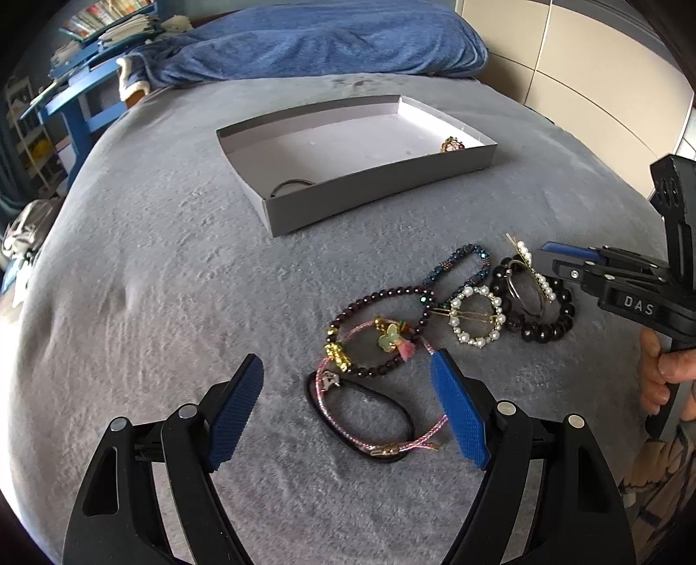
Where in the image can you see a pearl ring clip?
[476, 321]

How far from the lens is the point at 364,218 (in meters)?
0.21

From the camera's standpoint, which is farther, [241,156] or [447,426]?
[241,156]

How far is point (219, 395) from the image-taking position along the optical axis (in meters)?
0.08

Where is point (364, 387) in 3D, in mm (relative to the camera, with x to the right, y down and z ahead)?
(9, 53, 135)

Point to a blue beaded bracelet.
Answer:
[460,265]

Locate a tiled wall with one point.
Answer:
(587, 65)

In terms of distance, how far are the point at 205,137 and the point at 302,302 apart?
1.120 ft

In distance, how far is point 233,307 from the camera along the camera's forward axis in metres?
0.16

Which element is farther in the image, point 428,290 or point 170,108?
point 170,108

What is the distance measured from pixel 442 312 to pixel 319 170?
182 mm

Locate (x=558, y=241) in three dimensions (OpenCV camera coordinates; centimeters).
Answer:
(22.3, -4.9, 21.7)

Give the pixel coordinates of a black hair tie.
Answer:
(406, 416)

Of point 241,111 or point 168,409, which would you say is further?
point 241,111

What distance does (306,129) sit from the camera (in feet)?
1.03

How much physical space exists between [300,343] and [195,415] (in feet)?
0.28

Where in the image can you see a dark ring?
(289, 187)

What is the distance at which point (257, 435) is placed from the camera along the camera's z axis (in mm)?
116

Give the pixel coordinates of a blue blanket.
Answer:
(322,39)

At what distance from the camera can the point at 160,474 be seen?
0.09m

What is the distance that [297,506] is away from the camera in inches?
3.71

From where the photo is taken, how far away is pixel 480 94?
0.62 m

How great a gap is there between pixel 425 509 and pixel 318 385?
3.44 inches
